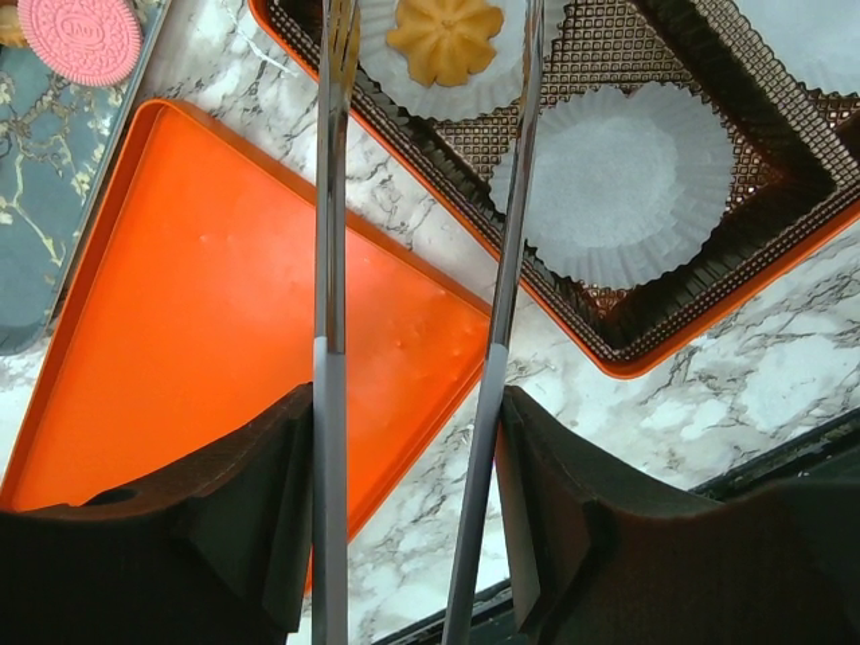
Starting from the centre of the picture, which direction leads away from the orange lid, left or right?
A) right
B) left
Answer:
A)
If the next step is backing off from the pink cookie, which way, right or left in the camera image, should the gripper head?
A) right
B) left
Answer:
A)
